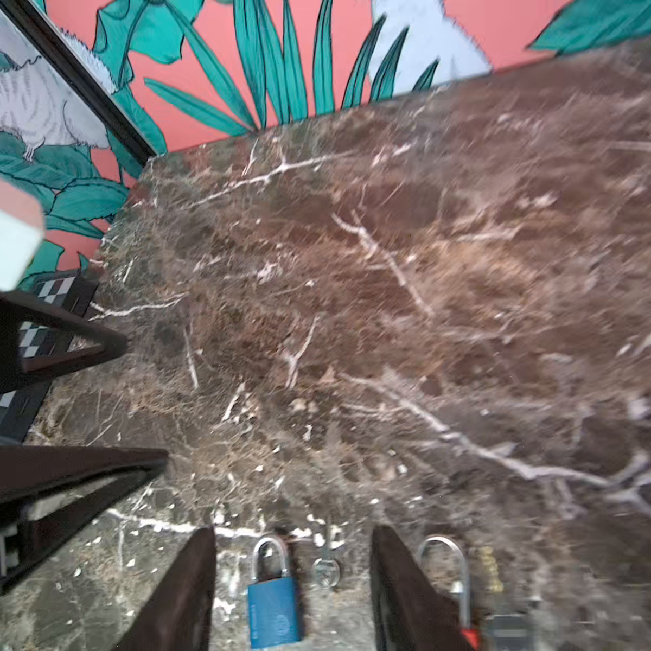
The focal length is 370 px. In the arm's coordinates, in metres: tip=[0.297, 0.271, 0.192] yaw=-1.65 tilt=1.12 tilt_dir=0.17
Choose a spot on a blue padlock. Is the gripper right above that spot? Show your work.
Blue padlock: pixel (273, 592)
Where the gripper would land: (416, 578)
Error right in the picture ≈ -0.094 m
Error up in the picture ≈ -0.005 m
Picture right, in the arm's axes = (cos(yaw), sin(yaw)) = (cos(-1.65), sin(-1.65)) = (-0.079, -0.997)
Picture up, in the arm's axes = (-sin(yaw), cos(yaw)) = (0.997, -0.079)
Move = error right × picture right + error up × picture up = -0.094 × (-0.079, -0.997) + (-0.005) × (0.997, -0.079) = (0.002, 0.094) m
Target = tip + move = (0.297, 0.271) + (0.002, 0.094) = (0.299, 0.365) m
Distance to move = √(0.002² + 0.094²) = 0.094 m
Lined up (within 0.02 m)? 0.094 ≥ 0.02, so no
